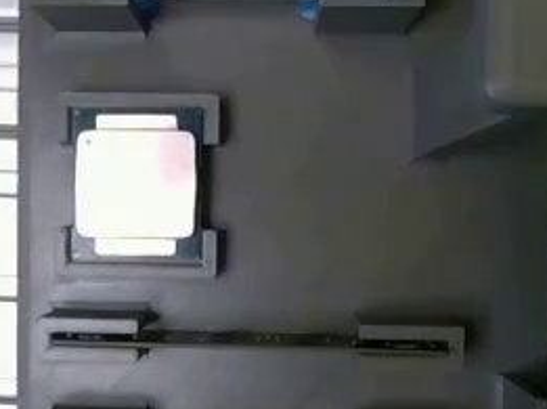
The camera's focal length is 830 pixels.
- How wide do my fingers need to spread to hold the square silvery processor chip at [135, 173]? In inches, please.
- roughly 1.7 in
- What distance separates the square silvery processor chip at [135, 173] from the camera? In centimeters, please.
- roughly 29.0 cm
